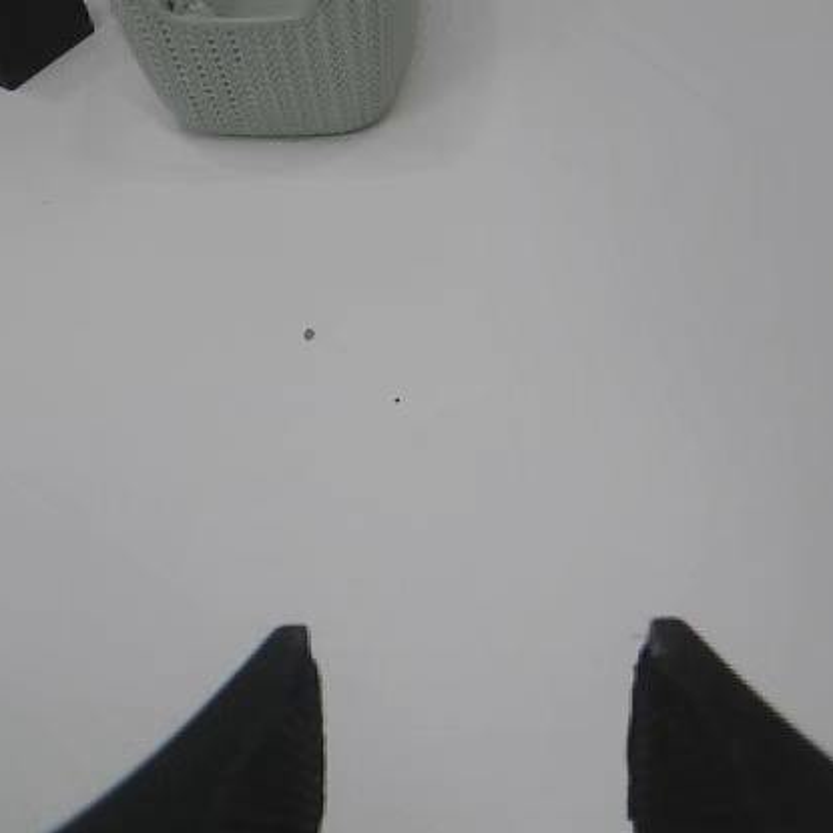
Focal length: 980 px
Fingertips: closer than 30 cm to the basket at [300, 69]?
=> no
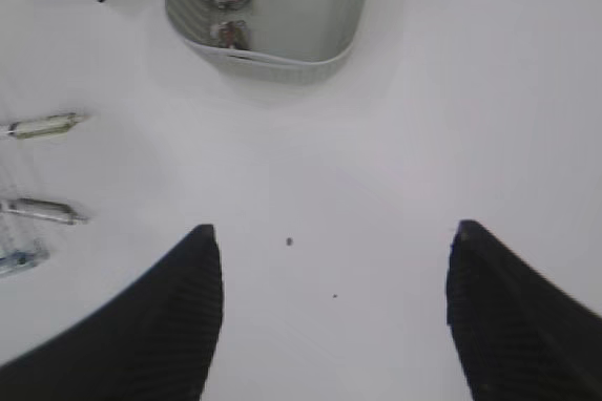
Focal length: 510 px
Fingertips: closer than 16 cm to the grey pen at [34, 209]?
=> no
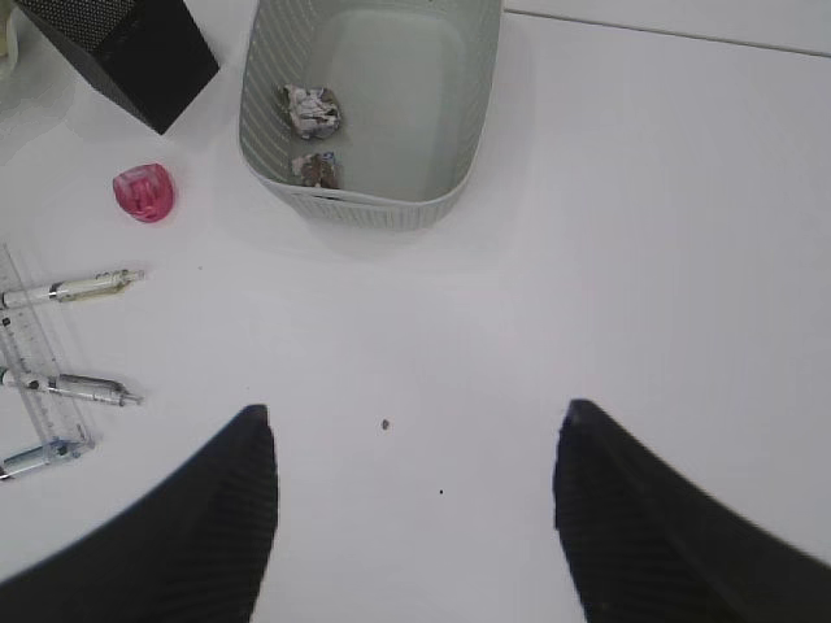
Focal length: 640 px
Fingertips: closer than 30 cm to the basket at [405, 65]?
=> no
